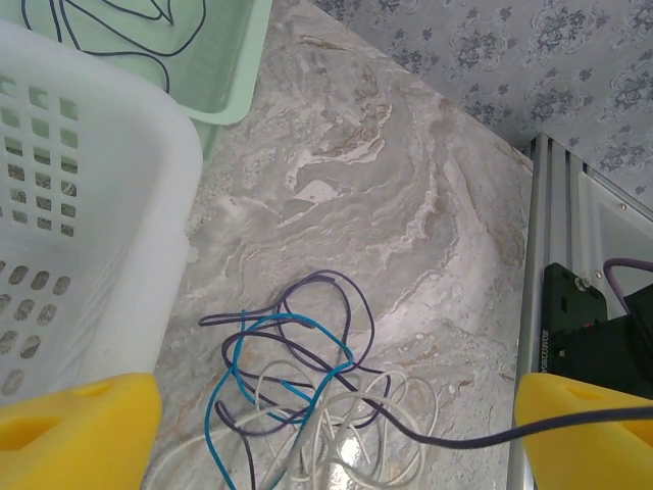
Say the teal basket located at x=214, y=71 is blown leftward. Does it drift toward the middle or the edge of the image?
(A) the edge (B) the middle
A

If you read the photo like a line of English text, does the teal basket located at x=214, y=71 come after or before the middle?
(A) before (B) after
A

When adding a border on one side to centre the white basket located at x=100, y=152, which side is left without a border, right or left?
(A) right (B) left
A

